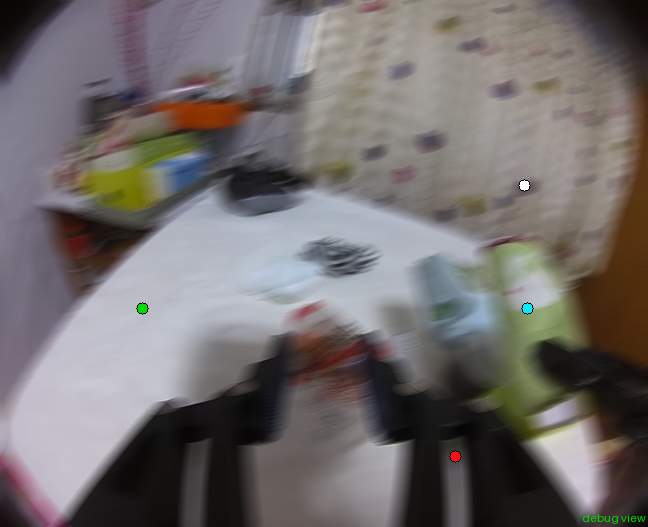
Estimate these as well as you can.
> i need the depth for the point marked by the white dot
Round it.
Roughly 26 in from the viewpoint.
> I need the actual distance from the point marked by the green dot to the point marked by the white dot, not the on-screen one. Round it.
About 43 in apart.
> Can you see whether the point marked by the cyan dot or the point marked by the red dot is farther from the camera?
The point marked by the red dot is more distant.
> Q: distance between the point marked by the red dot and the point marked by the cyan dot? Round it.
I get 6 in.
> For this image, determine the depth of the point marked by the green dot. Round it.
The depth is 9 in.
